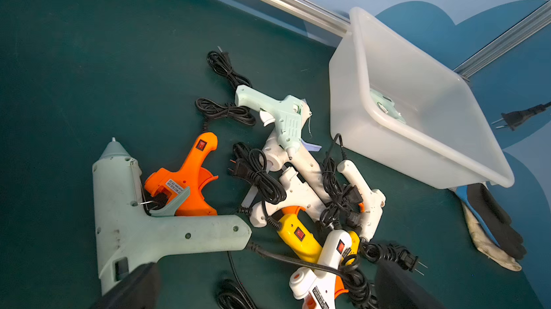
1. left/right distance from the fingertips to the large mint gun @ (122, 220)
(Unit: centimetres) Round it.
left by 14
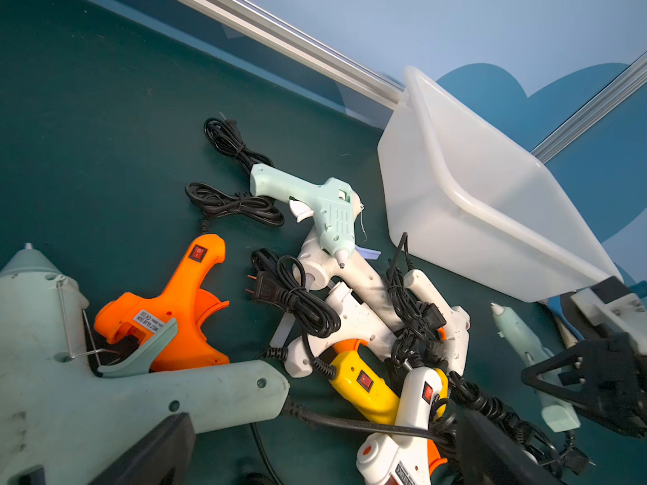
2. left/right distance from the fingertips to the large mint glue gun @ (28, 356)
(Unit: centimetres) Round it.
left by 15
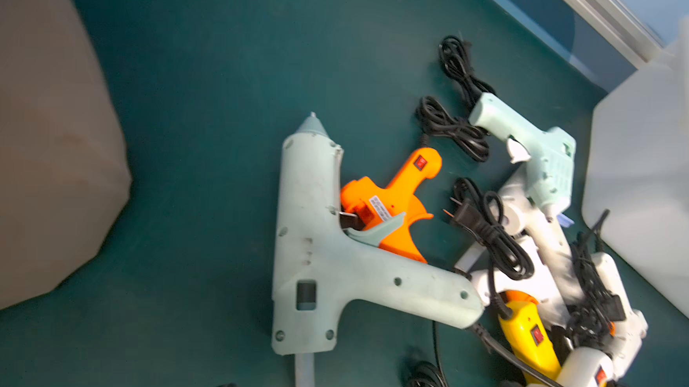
3. left/right distance from the fingertips to the large pale glue gun @ (309, 244)
(Unit: centimetres) Round it.
left by 4
